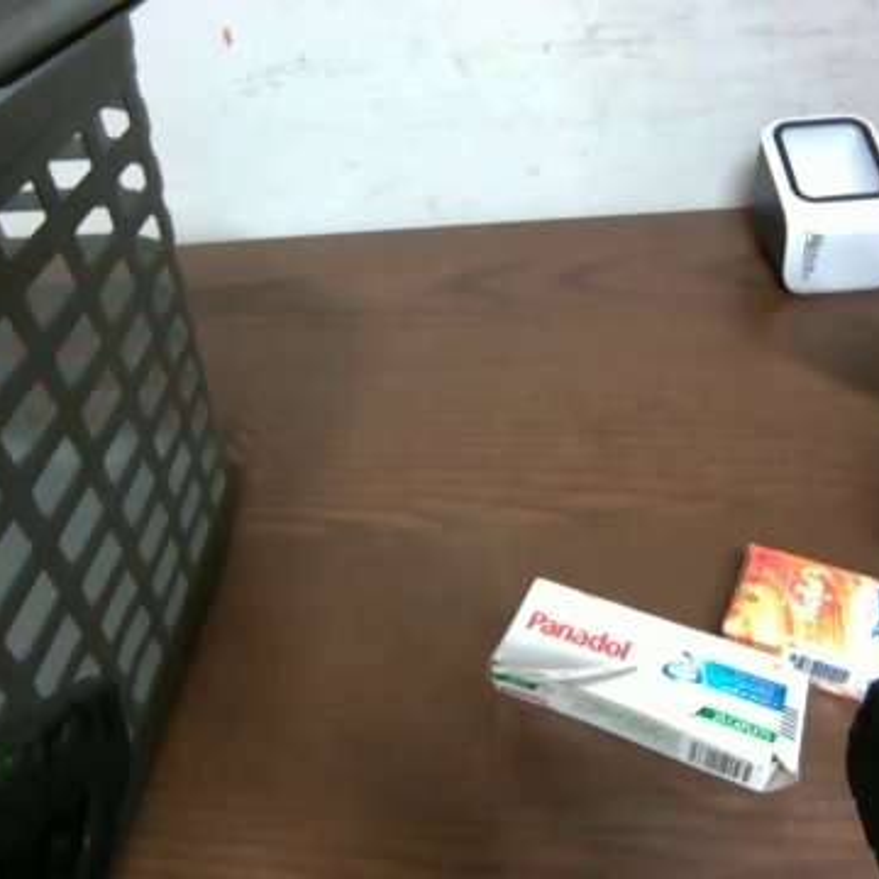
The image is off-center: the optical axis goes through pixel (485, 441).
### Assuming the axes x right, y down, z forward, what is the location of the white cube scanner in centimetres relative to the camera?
(23.3, -15.9, 53.6)

